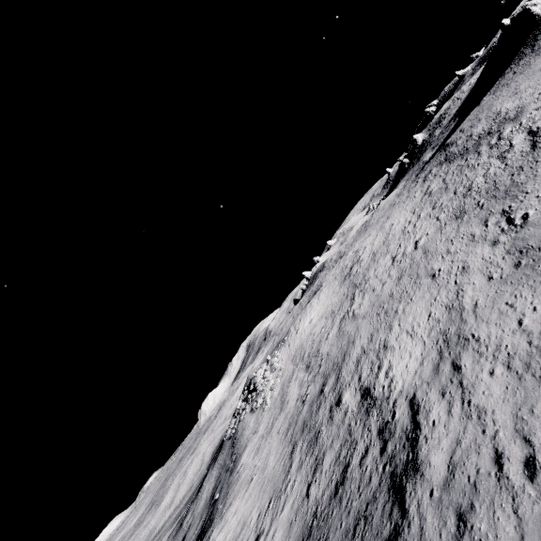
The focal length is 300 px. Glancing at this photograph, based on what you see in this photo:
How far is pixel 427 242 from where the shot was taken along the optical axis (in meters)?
26.1

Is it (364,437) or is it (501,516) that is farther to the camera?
(364,437)

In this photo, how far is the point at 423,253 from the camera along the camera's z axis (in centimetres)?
2559

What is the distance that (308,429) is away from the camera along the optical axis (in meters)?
23.3

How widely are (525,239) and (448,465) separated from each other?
471 inches

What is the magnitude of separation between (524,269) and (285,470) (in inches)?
795

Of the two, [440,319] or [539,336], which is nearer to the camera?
[539,336]

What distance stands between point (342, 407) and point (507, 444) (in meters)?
12.7

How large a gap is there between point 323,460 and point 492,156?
27638 millimetres

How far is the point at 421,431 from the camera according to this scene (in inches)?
513

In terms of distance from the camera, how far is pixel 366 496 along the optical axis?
13276mm

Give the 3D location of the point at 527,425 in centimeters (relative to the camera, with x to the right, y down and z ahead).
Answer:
(794, 480, 918)

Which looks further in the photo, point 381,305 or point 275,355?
point 275,355

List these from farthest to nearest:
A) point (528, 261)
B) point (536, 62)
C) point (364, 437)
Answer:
point (536, 62), point (364, 437), point (528, 261)

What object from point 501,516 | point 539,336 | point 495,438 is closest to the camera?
point 501,516

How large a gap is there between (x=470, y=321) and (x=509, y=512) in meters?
8.88

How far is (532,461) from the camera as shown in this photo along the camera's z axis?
836 cm

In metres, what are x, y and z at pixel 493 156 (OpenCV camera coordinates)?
(19.05, -9.70, 25.45)

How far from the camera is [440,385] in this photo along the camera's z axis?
45.7ft

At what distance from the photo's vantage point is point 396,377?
17.7 meters

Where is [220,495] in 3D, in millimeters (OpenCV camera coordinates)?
(-5206, 23700, 31600)

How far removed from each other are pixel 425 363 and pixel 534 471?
8.06 metres

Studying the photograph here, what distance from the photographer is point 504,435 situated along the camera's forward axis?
9616mm
